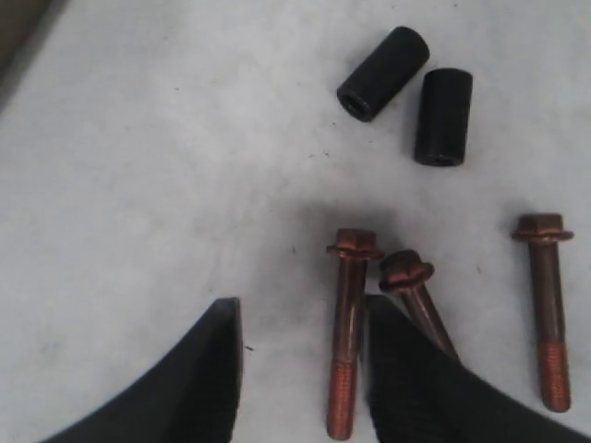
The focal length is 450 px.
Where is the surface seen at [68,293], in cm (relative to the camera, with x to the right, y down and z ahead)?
(-8.2, 3.3, 16.5)

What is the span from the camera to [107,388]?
16.4cm

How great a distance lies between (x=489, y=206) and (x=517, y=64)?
0.059 metres

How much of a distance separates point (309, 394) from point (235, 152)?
0.310 feet

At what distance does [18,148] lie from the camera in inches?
6.57

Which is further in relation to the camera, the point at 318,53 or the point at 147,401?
the point at 318,53

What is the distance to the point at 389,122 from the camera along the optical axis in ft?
0.589

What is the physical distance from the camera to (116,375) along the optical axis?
0.165m

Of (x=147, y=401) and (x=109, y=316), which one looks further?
(x=109, y=316)

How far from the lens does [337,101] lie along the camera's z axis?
178 millimetres

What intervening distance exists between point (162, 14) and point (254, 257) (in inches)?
3.90

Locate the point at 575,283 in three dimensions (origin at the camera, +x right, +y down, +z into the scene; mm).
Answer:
(110, 32, 181)

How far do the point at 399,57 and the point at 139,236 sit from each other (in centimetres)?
11.6

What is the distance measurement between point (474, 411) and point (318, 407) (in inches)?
4.48

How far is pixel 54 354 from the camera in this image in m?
0.163

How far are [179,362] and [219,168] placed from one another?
98 millimetres

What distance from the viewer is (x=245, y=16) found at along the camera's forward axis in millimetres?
178

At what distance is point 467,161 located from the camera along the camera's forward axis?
0.594 feet

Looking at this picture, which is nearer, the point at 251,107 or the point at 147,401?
the point at 147,401

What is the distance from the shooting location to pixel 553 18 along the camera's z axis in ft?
0.619

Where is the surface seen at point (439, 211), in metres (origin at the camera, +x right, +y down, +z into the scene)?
(0.056, 0.004, 0.179)
